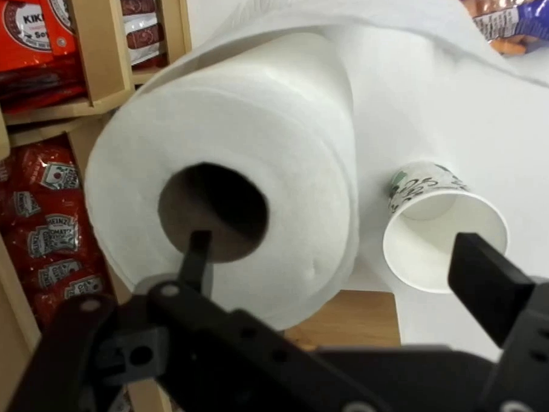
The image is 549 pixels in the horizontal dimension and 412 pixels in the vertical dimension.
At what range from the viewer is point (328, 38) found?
0.398 m

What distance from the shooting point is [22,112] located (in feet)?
0.800

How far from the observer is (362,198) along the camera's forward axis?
452mm

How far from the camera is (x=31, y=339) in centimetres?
23.3

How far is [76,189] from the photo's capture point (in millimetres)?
305

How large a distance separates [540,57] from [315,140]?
0.331m

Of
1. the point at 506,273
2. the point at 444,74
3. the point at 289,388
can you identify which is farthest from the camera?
the point at 444,74

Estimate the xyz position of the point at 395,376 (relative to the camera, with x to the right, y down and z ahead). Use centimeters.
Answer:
(2.4, 3.4, 8.9)

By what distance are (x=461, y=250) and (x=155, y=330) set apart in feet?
0.353

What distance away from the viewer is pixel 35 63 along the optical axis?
25.8 cm

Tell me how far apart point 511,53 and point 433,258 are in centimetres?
18.0

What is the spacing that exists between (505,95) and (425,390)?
0.378m

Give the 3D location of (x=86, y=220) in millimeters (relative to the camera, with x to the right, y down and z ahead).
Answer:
(-136, 11, 313)

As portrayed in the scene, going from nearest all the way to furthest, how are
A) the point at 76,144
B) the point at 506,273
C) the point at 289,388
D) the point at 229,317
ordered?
the point at 289,388
the point at 229,317
the point at 506,273
the point at 76,144

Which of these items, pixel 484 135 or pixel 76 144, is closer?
pixel 76 144

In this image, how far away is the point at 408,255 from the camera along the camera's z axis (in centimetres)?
39.2

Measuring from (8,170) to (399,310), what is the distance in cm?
40.3

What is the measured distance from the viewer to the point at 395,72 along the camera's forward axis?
0.401 metres

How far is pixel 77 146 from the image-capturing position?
0.925 feet

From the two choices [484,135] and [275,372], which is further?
[484,135]

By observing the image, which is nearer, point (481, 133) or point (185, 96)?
point (185, 96)

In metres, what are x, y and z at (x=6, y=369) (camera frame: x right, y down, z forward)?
(-0.137, 0.084, 0.219)

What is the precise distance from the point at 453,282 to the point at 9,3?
269 millimetres
